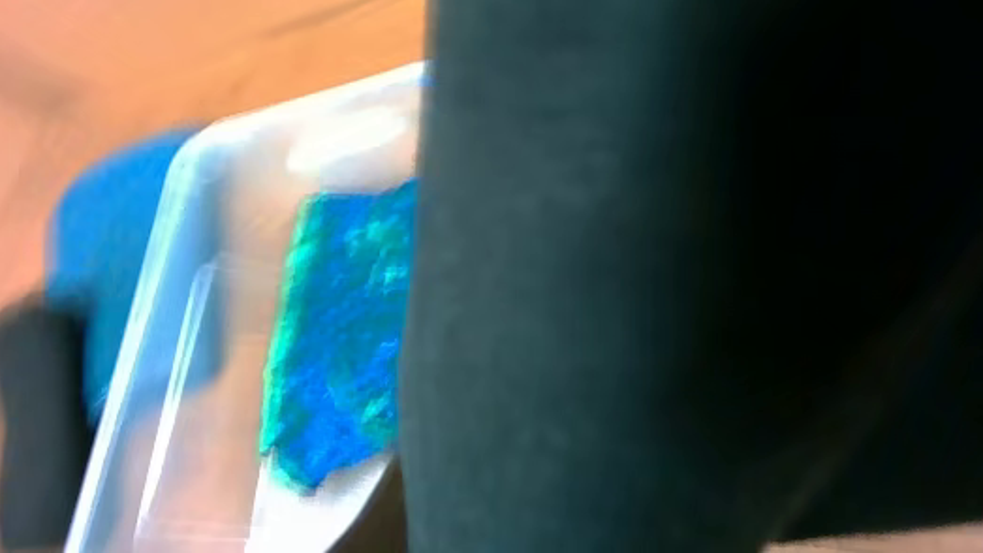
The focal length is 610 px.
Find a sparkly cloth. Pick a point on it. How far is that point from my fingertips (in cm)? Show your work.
Where the fingertips would meet: pixel (493, 436), depth ≈ 9.5 cm
Sparkly cloth: pixel (335, 345), depth ≈ 46.0 cm
Ahead = object depth - fingertip depth = 46.0 - 9.5 = 36.5 cm
Right of the fingertips ≈ -12.0 cm
Down from the fingertips ≈ 6.6 cm
Total distance = √(ahead² + right² + down²) = √(36.5² + (-12.0)² + 6.6²) = 39.0 cm
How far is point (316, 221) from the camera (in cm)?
50.5
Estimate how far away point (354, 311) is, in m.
0.46
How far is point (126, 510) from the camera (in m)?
0.40
